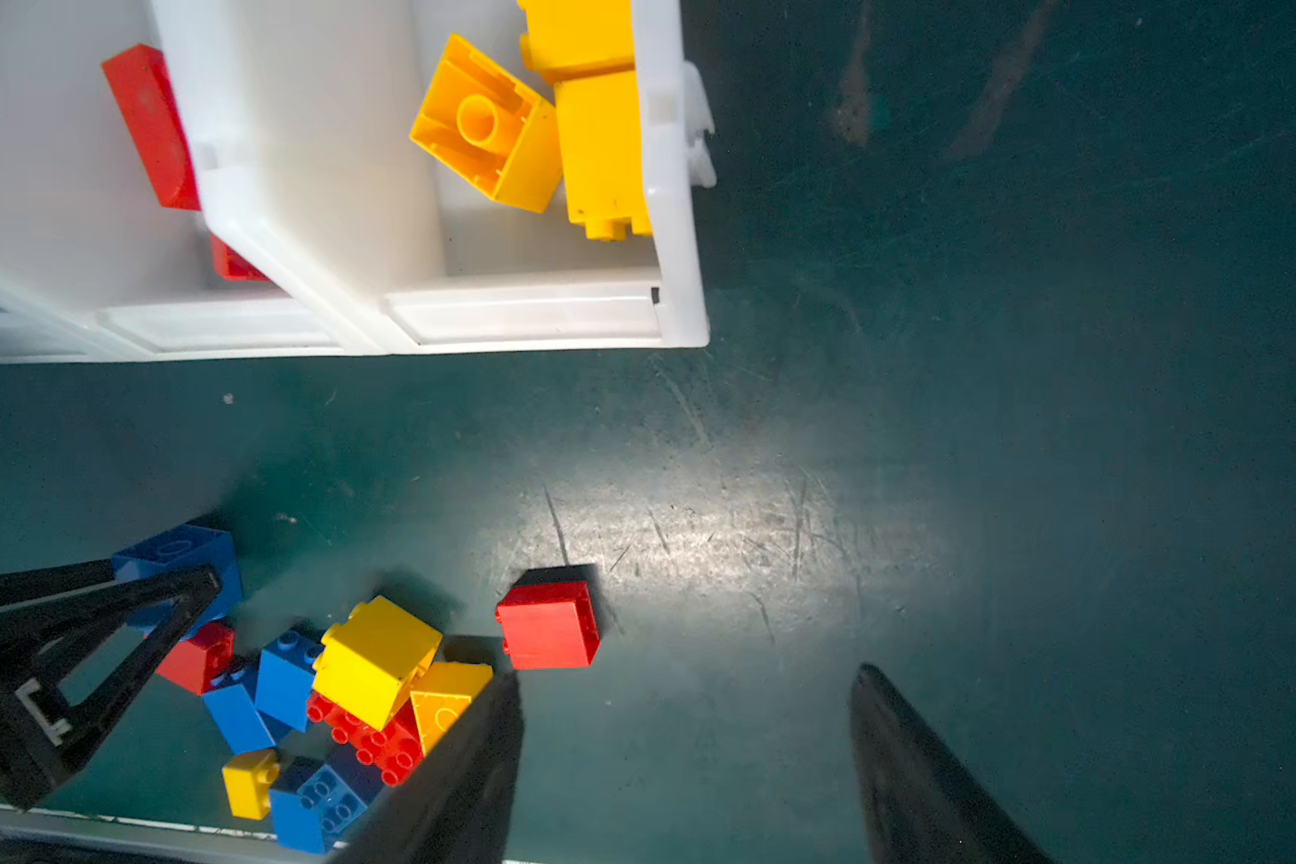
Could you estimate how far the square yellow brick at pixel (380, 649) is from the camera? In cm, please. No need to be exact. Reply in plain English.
It's about 23 cm away.
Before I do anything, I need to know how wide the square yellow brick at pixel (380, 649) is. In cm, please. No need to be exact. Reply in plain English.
roughly 4 cm
